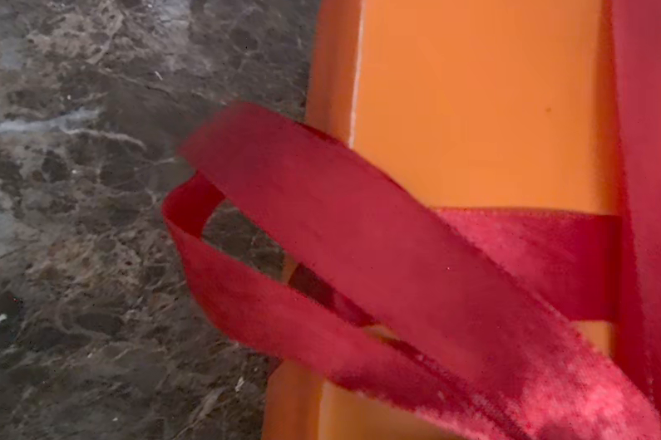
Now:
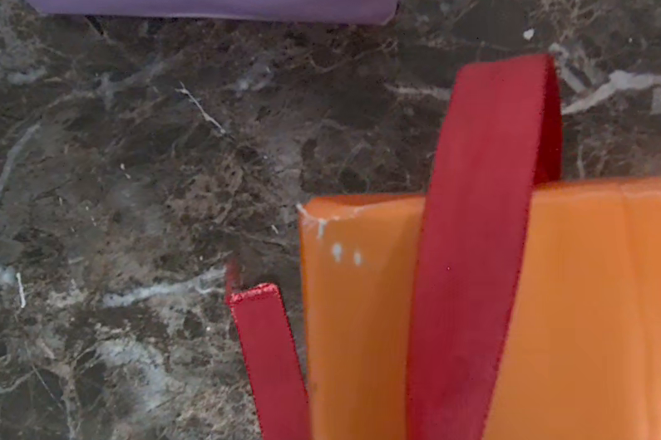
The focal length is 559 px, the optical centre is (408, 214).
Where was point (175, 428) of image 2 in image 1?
[24, 282]
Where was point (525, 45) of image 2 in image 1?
out of view
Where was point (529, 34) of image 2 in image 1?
out of view
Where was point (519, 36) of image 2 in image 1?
out of view
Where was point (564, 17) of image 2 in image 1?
out of view
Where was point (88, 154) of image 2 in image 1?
out of view
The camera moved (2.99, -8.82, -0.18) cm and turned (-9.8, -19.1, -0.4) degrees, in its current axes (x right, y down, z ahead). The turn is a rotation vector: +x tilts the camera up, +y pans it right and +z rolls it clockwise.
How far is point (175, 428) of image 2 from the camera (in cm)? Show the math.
Match in image 1: (24, 282)
Lens distortion: small, but non-square pixels can throw off triangulation
Depth by eye ≈ 20.7 cm
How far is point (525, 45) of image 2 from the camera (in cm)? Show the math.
Match in image 1: out of view, so can't triangulate
Depth by eye ≈ 21.3 cm
